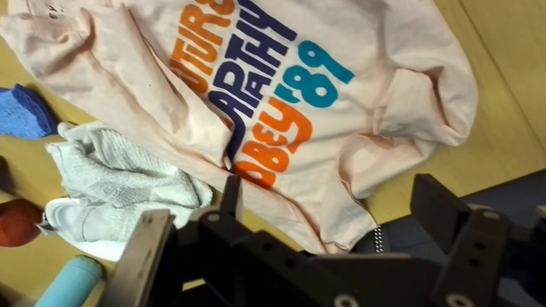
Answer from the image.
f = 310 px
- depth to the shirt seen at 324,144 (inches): 13.0
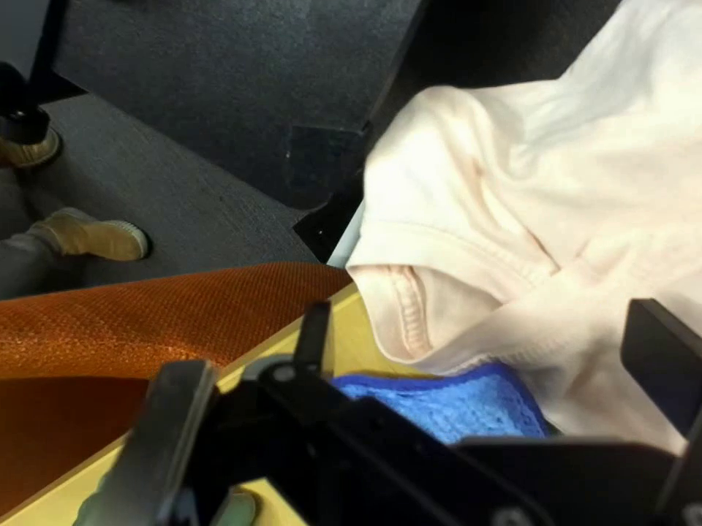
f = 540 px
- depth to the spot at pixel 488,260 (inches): 7.4
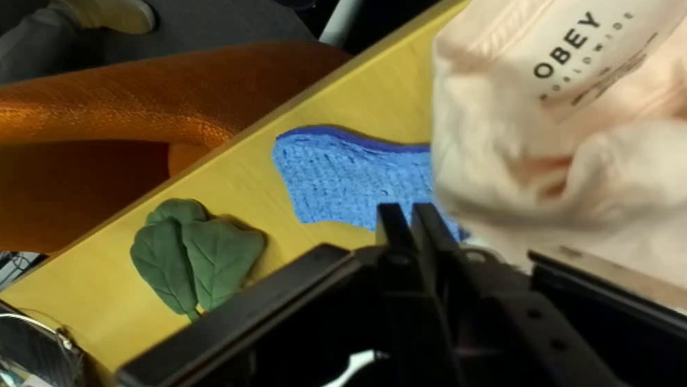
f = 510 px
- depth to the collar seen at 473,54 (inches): 7.8
